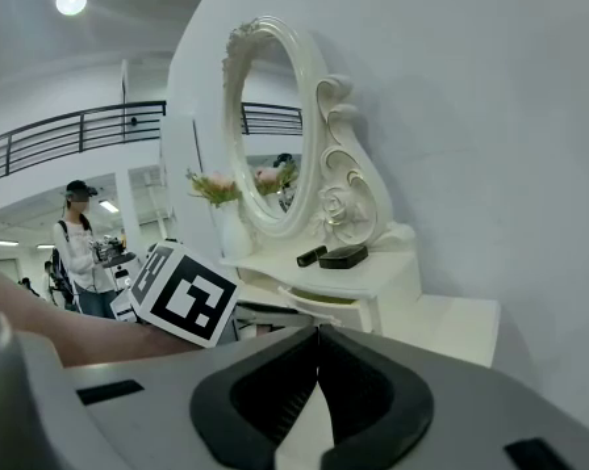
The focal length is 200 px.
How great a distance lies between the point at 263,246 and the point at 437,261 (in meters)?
0.55

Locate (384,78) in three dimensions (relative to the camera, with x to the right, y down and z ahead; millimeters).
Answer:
(153, -281, 272)

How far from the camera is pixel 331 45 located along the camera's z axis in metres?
0.33

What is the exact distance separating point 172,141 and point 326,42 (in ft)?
4.36

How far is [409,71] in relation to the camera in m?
0.23

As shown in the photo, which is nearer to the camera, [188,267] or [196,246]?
[188,267]

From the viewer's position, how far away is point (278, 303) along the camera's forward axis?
46.3 centimetres

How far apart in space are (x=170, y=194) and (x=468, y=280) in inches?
61.19

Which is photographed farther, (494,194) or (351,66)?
(351,66)

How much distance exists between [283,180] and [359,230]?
19.88 inches

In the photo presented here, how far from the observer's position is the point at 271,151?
0.71m

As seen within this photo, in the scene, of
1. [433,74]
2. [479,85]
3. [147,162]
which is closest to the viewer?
[479,85]

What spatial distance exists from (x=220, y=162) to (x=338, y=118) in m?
0.87

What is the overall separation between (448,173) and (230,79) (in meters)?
0.77

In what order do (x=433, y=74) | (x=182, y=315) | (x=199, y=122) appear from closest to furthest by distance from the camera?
(x=182, y=315), (x=433, y=74), (x=199, y=122)

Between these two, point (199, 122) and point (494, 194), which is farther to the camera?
point (199, 122)

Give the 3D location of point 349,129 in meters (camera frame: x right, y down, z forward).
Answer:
(0.094, -0.190, 0.318)

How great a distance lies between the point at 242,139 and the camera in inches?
29.24

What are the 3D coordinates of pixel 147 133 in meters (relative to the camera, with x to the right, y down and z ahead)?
(-2.551, -1.690, 2.824)

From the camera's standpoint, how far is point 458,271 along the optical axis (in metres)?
0.26

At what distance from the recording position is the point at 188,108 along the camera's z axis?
1450 mm

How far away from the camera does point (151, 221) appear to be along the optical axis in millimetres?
3542

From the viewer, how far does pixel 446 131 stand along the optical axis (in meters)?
0.23
